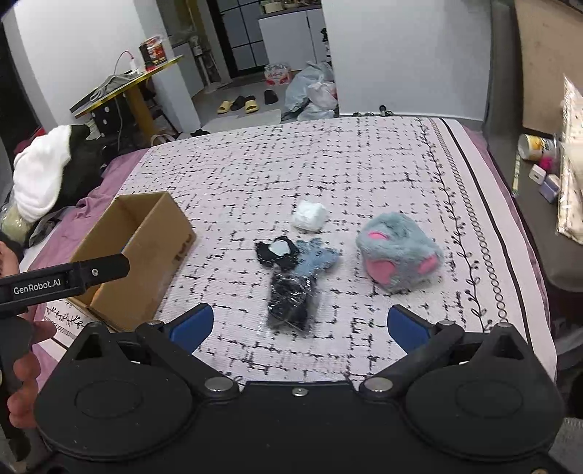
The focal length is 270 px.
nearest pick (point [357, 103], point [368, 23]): point [368, 23]
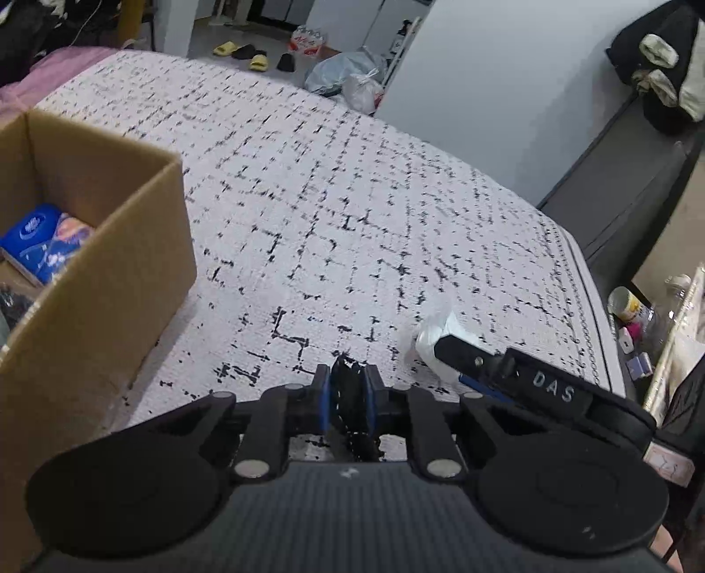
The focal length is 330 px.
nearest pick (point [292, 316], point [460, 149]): point [292, 316]
